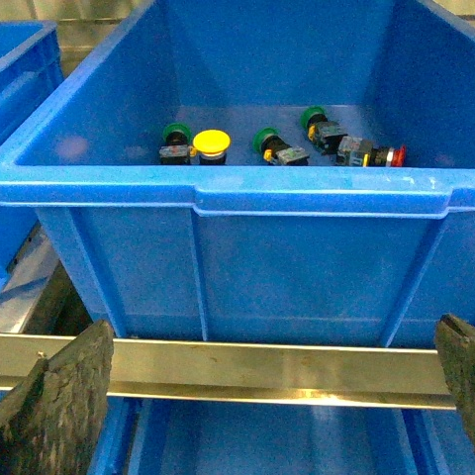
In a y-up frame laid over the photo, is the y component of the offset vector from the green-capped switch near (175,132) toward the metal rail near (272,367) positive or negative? negative
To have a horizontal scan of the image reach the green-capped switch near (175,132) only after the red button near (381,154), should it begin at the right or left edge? right
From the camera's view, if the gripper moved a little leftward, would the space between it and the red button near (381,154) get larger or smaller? larger
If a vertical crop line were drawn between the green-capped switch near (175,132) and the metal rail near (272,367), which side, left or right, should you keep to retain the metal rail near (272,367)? right
